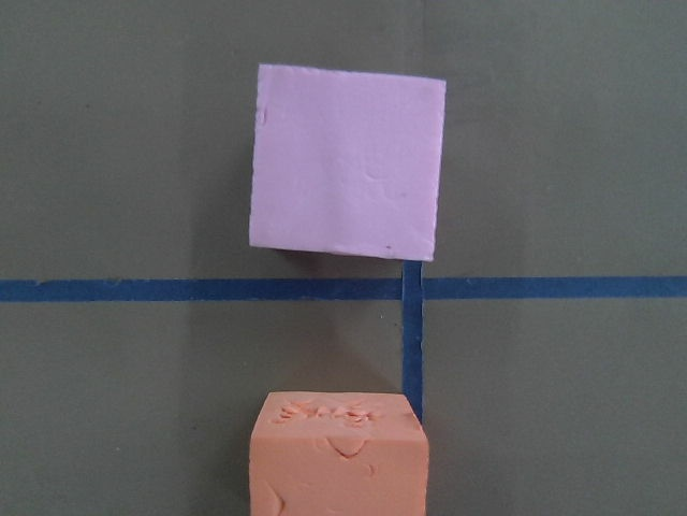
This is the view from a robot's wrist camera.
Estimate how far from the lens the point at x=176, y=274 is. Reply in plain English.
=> It's roughly 22.0 cm from the lens.
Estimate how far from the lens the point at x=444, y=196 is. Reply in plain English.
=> It's roughly 22.4 cm from the lens.
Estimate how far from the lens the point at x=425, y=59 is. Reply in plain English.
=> It's roughly 22.2 cm from the lens.
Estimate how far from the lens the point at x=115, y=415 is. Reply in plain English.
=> It's roughly 22.0 cm from the lens.
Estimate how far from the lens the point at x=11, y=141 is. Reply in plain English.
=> It's roughly 21.5 cm from the lens.
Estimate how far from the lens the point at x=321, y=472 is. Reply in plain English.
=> It's roughly 16.9 cm from the lens.
